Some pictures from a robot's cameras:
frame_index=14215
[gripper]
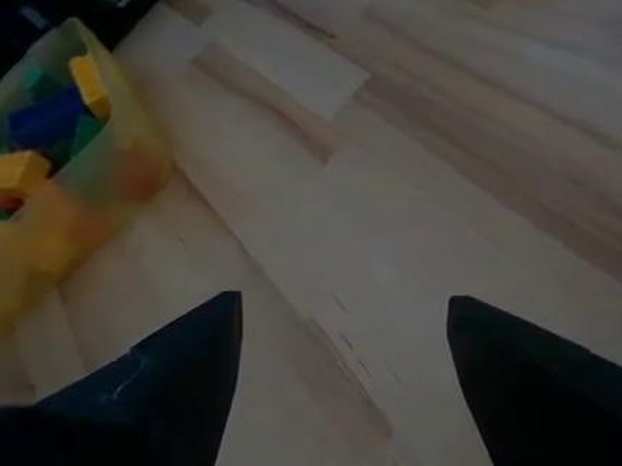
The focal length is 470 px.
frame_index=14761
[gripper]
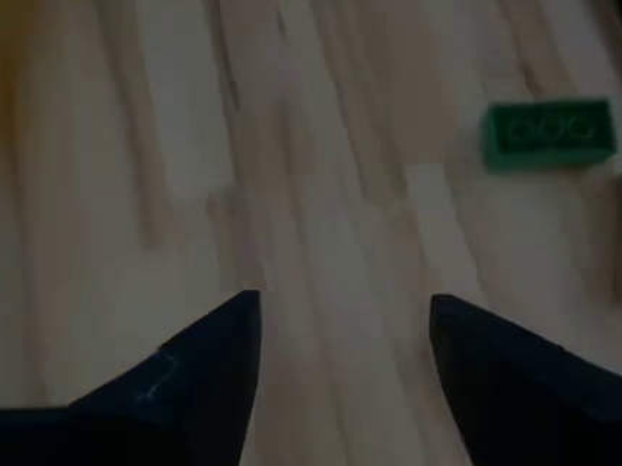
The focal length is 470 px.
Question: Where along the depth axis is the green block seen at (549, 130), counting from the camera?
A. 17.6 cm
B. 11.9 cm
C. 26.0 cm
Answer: C. 26.0 cm

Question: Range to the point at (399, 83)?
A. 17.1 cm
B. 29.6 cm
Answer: B. 29.6 cm

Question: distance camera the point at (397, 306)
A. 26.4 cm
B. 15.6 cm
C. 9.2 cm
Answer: A. 26.4 cm

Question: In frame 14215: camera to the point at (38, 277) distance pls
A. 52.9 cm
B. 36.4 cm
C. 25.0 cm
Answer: B. 36.4 cm

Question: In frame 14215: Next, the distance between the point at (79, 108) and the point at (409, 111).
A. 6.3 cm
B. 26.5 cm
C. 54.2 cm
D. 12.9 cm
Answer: B. 26.5 cm

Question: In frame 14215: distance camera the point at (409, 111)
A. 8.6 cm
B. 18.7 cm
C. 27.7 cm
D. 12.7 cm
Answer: C. 27.7 cm

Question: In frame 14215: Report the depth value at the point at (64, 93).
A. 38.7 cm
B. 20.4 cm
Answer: A. 38.7 cm

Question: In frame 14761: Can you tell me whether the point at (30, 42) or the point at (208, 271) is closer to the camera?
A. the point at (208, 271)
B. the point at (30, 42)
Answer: A. the point at (208, 271)

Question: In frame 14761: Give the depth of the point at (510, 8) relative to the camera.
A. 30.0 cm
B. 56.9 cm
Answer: A. 30.0 cm

